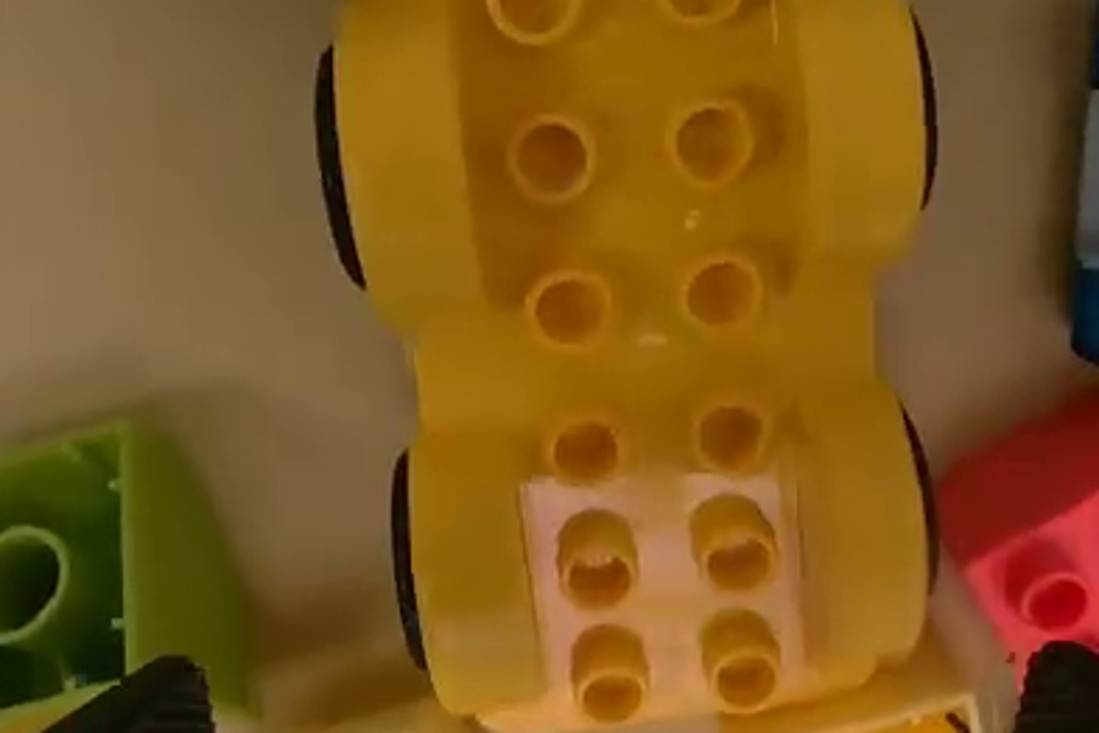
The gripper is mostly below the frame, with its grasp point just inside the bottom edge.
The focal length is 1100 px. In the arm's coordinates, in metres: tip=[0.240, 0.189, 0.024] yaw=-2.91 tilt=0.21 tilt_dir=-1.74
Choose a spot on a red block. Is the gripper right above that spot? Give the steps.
Red block: at (1089, 530)
Where the gripper would land: (597, 562)
Offset right in the picture: about 0.061 m
Offset up in the picture: about -0.002 m
Picture right, in the arm's axes = (cos(yaw), sin(yaw)) = (cos(-2.91), sin(-2.91)) = (-0.973, -0.230)
Picture up, in the arm's axes = (-sin(yaw), cos(yaw)) = (0.230, -0.973)
Move = offset right * picture right + offset up * picture up = 0.061 * (-0.973, -0.230) + (-0.002) * (0.230, -0.973) = (-0.060, -0.012) m
Goal = tip + move = (0.240, 0.189) + (-0.060, -0.012) = (0.180, 0.177) m
Distance to move = sqrt((-0.060)^2 + (-0.012)^2) = 0.061 m
Lined up (within 0.02 m)? 0.061 >= 0.02, so no
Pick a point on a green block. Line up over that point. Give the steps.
Green block: at (46, 569)
Where the gripper would land: (597, 562)
Offset right in the picture: about -0.067 m
Offset up in the picture: about -0.007 m
Picture right, in the arm's axes = (cos(yaw), sin(yaw)) = (cos(-2.91), sin(-2.91)) = (-0.973, -0.230)
Picture up, in the arm's axes = (-sin(yaw), cos(yaw)) = (0.230, -0.973)
Move = offset right * picture right + offset up * picture up = -0.067 * (-0.973, -0.230) + (-0.007) * (0.230, -0.973) = (0.064, 0.022) m
Goal = tip + move = (0.240, 0.189) + (0.064, 0.022) = (0.304, 0.211) m
Distance to move = sqrt(0.064^2 + 0.022^2) = 0.068 m
Already lined up (within 0.02 m)? 0.068 >= 0.02, so no
